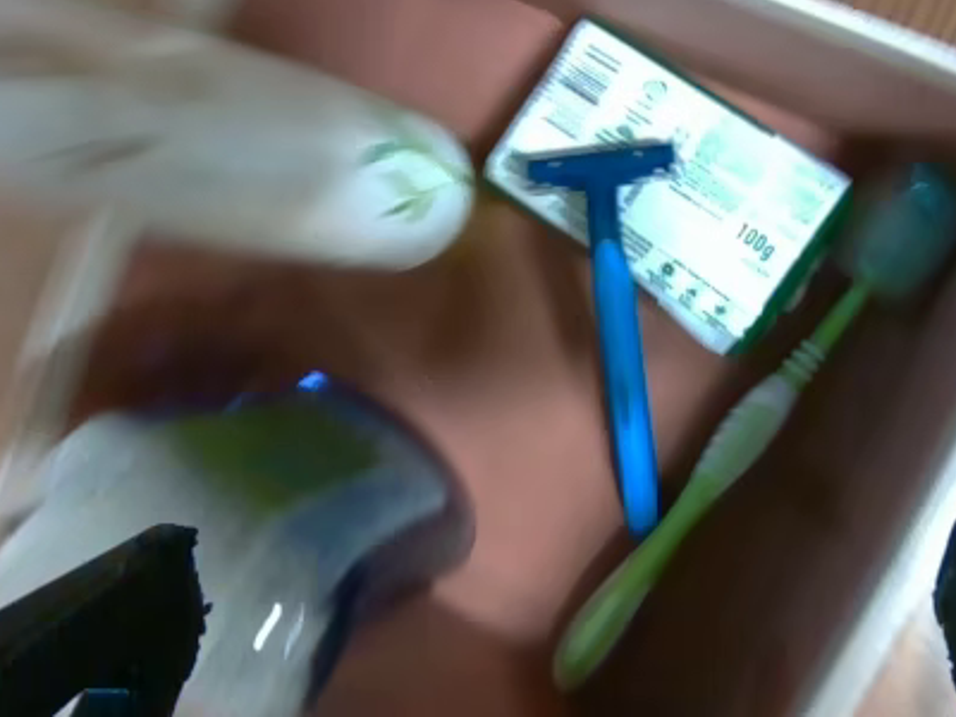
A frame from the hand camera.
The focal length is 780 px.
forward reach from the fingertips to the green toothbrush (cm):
12
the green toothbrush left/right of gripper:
right
